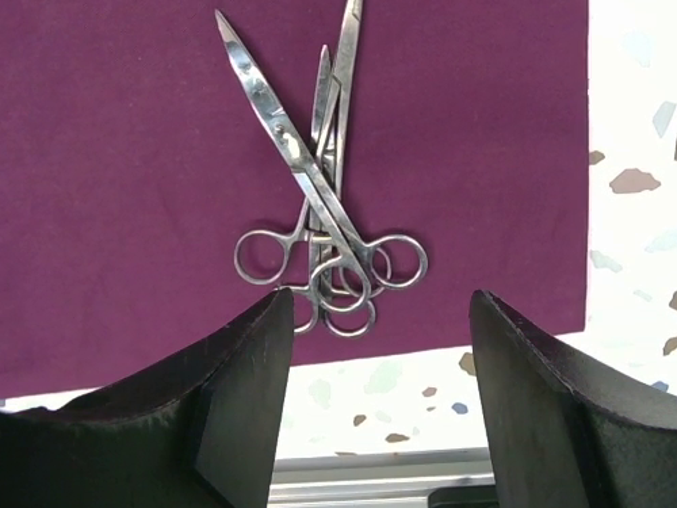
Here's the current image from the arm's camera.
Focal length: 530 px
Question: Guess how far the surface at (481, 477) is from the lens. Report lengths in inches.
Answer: Somewhere near 12.4 inches.

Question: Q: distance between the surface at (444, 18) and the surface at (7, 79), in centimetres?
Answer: That's roughly 17.4 centimetres.

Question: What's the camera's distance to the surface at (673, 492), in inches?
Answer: Estimated at 1.9 inches.

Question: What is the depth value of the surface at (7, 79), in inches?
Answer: Approximately 8.7 inches.

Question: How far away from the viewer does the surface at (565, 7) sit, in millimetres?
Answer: Estimated at 183 millimetres.

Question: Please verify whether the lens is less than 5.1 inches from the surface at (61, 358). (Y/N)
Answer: N.

